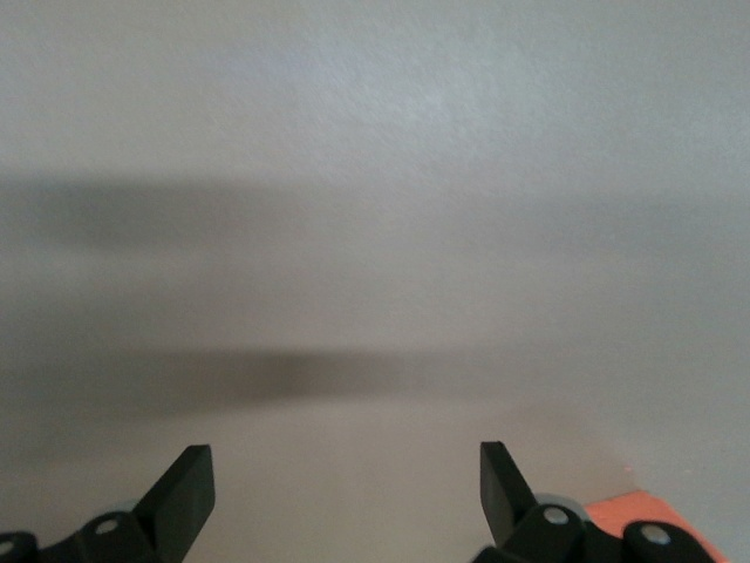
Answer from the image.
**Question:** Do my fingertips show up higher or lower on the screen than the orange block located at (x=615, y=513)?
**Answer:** higher

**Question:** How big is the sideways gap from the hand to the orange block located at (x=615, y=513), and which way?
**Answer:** 171 mm to the right

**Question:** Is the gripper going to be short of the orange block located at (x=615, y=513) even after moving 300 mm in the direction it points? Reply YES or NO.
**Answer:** NO

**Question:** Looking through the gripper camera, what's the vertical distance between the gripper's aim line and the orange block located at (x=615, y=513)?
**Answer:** 109 mm down

